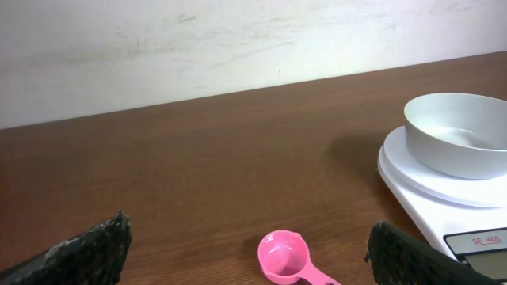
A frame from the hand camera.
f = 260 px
The in-plane displacement between the gripper axis and the pink measuring spoon @ [287, 266] amounts to 3.3 cm to the right and 13.9 cm down.
Relative to the gripper, the scale @ [455, 206] is on the right.
The range from the camera to the scale @ [455, 206] is 24.9 cm.
Relative to the camera, the pink measuring spoon @ [287, 266] sits at a depth of 24.2 cm.
